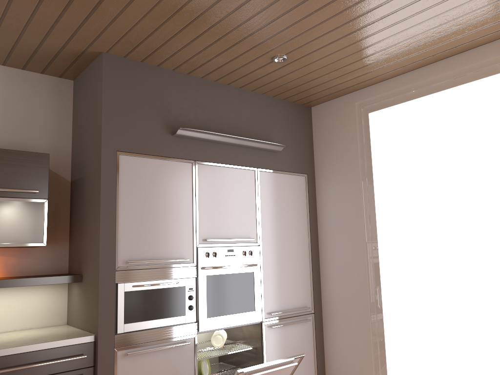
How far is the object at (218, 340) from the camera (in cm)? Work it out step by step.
Endpoints: (218, 331), (218, 347)
Real size: about 13.5 cm
Apparent size = 347 - 331 = 16 px
Focal length: about 430 px
Distance from the camera = focal length * real size / apparent size = 430 * 13.5 / 16 = 362.8 cm
